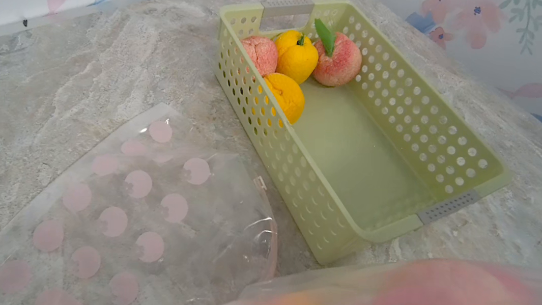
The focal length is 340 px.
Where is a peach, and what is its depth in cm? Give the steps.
Location: (337, 69)
Opposite edges: (318, 58), (361, 61)
Size in pixels = sqrt((361 - 318)**2 + (61 - 58)**2) = 43 px
Actual size ~ 5.5 cm
Depth = focal length * actual size / size in pixels = 340 * 5.5 / 43 = 43.5 cm
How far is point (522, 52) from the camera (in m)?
0.587
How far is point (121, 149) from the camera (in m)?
0.357
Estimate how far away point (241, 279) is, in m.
0.313
